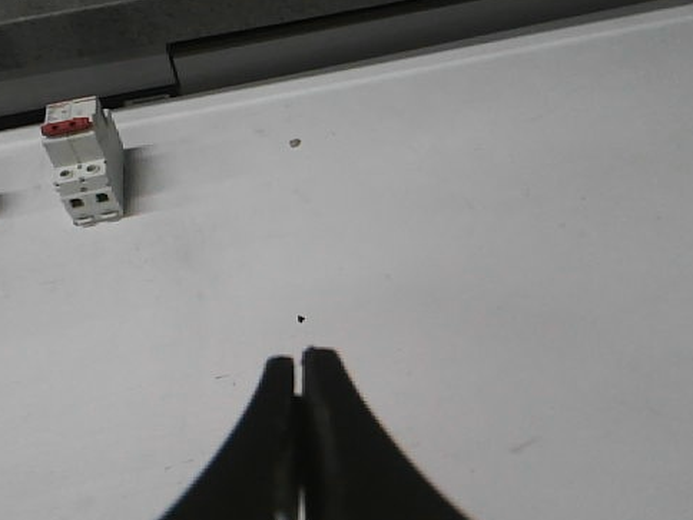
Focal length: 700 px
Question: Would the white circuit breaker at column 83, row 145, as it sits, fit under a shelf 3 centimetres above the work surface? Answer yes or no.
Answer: no

